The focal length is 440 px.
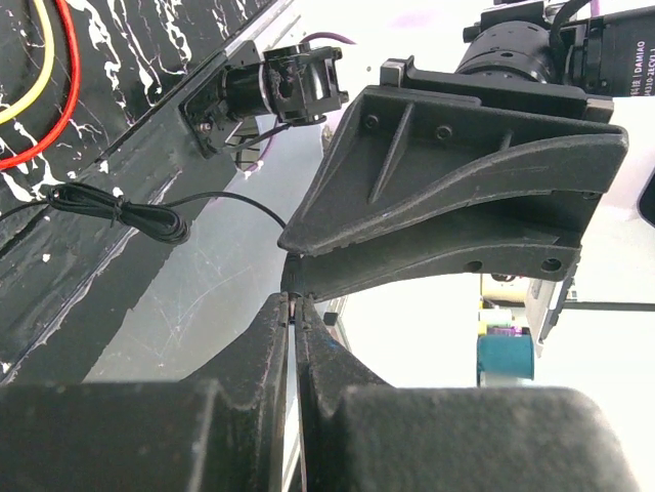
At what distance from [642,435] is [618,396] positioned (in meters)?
0.199

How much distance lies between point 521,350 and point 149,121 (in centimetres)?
258.9

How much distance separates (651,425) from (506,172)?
9.373ft

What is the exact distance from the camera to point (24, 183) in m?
0.307

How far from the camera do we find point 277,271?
26.95 inches

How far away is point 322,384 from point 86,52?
39.6 cm

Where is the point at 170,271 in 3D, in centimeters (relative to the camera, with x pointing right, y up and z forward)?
(-16.5, -2.6, 45.2)

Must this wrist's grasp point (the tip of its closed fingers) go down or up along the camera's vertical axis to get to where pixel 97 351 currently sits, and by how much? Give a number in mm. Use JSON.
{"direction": "down", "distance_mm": 71}

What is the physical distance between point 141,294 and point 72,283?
2.99 inches

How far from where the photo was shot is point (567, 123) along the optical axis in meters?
0.161

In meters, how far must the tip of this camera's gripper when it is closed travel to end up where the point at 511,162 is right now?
0.091

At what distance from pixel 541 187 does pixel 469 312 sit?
2.740m

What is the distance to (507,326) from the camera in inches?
108.08

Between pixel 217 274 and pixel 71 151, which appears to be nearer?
pixel 71 151

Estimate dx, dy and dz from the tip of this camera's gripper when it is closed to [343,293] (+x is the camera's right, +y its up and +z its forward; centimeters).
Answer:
(1.9, 0.1, 2.2)

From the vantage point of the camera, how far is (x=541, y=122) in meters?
0.164

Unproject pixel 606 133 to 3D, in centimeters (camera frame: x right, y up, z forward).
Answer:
(9.5, 3.8, 15.7)

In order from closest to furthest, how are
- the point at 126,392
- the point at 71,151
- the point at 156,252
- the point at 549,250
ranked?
the point at 126,392, the point at 549,250, the point at 71,151, the point at 156,252

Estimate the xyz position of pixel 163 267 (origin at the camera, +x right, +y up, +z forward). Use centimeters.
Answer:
(-16.9, -2.2, 44.3)

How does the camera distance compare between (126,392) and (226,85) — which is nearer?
(126,392)

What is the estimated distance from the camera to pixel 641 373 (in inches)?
97.35

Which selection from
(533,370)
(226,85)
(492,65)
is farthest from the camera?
(533,370)

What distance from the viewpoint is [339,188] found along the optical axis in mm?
166

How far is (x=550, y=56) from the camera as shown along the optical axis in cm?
23.6

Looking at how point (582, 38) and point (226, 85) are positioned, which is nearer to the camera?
point (582, 38)

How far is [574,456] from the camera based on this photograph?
0.031 m

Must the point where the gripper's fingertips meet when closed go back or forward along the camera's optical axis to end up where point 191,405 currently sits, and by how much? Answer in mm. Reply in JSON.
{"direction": "back", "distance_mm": 117}
